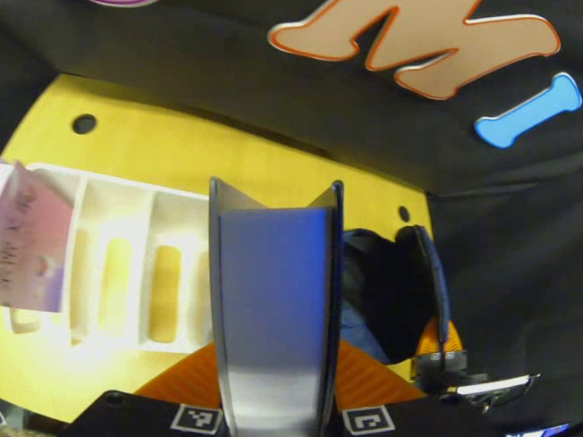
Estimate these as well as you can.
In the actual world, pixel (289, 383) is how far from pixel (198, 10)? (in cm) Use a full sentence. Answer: In the real scene, pixel (289, 383) and pixel (198, 10) are separated by 38.5 centimetres, point to point.
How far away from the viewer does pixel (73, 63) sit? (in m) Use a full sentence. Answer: In this image, the depth of pixel (73, 63) is roughly 0.319 metres.
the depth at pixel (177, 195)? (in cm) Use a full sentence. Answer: From where the picture was taken, pixel (177, 195) is about 30.8 centimetres away.
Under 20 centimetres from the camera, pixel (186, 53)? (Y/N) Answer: N
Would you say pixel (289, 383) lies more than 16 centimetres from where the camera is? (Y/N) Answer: N
